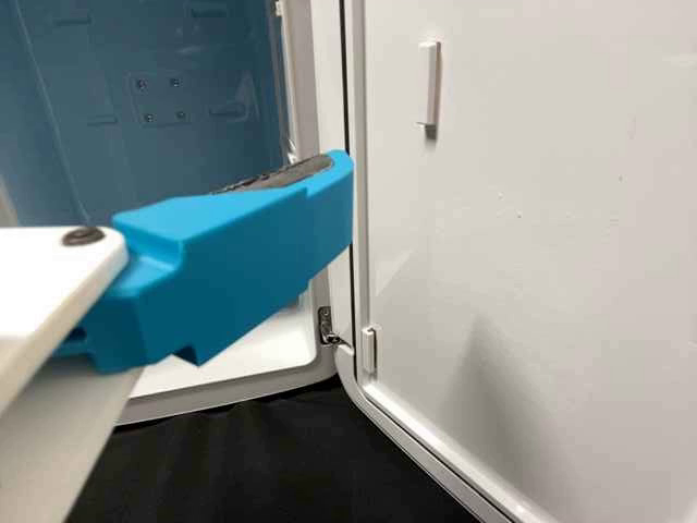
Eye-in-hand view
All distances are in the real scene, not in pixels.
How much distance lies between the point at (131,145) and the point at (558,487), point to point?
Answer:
around 45.7 centimetres
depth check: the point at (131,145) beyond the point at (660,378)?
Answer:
yes
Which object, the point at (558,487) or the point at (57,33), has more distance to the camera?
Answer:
the point at (57,33)
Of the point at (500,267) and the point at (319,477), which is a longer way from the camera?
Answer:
the point at (319,477)
